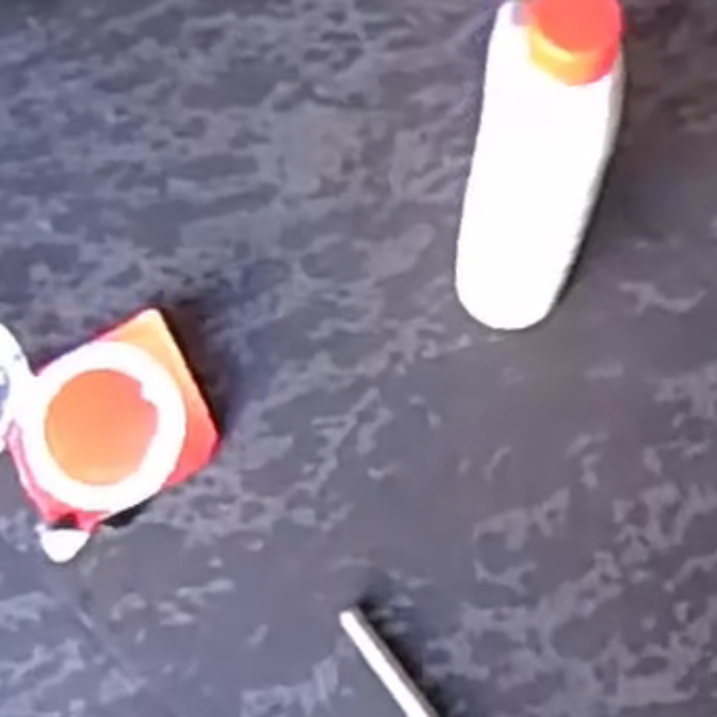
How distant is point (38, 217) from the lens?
674 millimetres

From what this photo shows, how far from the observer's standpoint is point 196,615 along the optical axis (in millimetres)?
613

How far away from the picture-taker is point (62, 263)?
666mm

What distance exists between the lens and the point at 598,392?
0.65m

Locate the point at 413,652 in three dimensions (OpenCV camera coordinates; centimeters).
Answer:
(2.2, 11.9, 60.5)

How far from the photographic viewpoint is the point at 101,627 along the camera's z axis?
23.96 inches

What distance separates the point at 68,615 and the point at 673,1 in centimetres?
39.4

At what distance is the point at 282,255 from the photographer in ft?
2.19

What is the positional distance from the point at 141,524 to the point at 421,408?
0.420 feet

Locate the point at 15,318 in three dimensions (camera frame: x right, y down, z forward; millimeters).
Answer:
(-149, -17, 654)

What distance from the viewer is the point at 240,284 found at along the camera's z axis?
26.12 inches

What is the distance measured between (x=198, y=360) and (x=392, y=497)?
0.10m

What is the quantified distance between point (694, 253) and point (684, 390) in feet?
0.21

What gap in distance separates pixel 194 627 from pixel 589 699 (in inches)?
6.36

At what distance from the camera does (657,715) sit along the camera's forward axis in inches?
23.47

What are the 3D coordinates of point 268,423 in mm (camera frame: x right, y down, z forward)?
(-39, 28, 640)

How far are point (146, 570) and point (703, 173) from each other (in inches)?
11.96

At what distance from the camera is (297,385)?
64.6 centimetres
